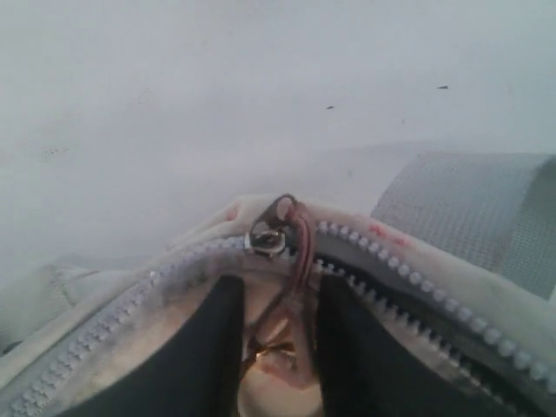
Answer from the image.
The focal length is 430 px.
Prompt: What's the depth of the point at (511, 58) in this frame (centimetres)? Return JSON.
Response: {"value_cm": 21.2}

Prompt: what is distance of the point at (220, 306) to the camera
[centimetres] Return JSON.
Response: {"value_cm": 9.5}

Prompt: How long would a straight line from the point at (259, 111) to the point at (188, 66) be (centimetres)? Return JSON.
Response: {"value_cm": 5.5}

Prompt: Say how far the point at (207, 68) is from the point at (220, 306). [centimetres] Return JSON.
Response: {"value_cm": 17.8}

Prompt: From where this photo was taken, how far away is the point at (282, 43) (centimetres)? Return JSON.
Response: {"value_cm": 24.0}

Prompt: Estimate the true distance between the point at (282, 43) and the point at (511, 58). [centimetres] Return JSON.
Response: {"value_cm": 11.7}

